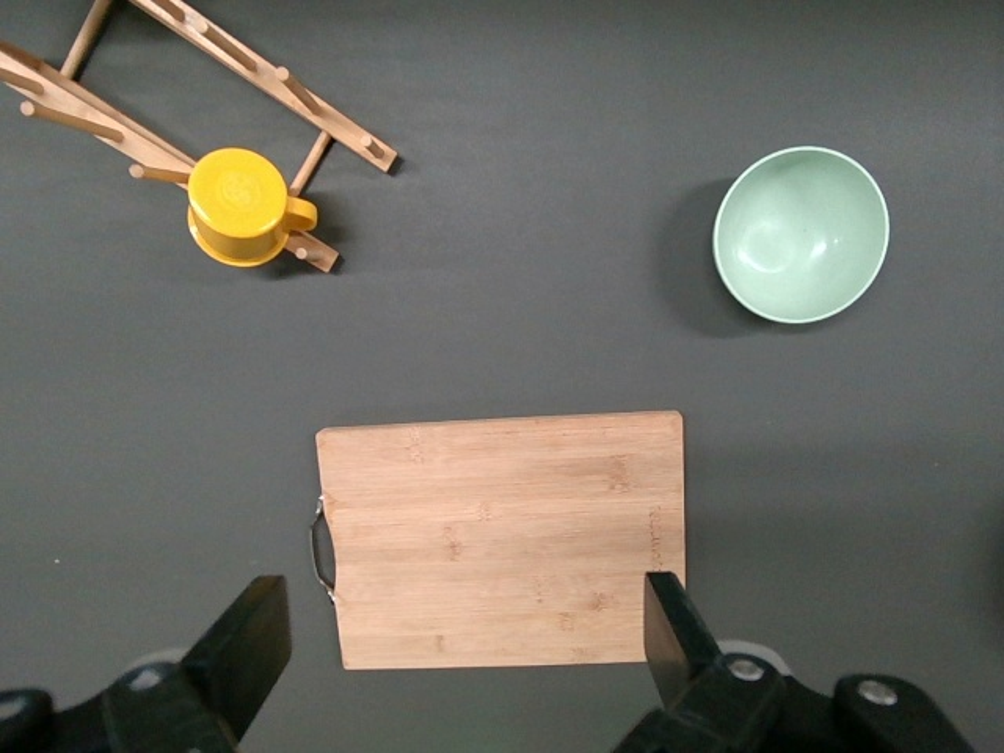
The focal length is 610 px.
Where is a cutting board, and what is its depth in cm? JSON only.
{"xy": [499, 542], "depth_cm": 56.0}
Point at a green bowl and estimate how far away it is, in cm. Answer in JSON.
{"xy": [803, 218], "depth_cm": 50.6}
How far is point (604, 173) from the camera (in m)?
0.520
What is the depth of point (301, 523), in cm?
58.0
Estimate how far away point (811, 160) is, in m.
0.473
